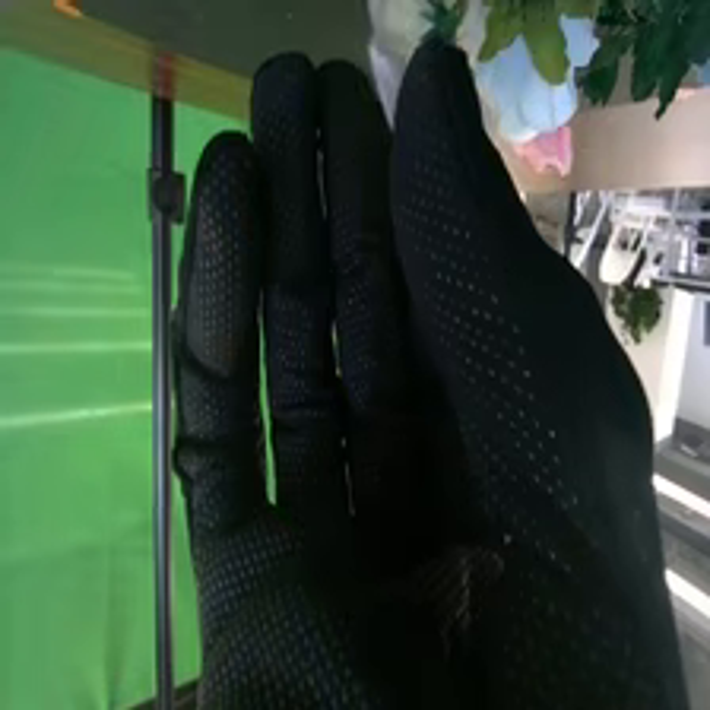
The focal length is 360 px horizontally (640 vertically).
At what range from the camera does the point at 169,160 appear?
37.6 cm

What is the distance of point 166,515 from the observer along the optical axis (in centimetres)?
41.0
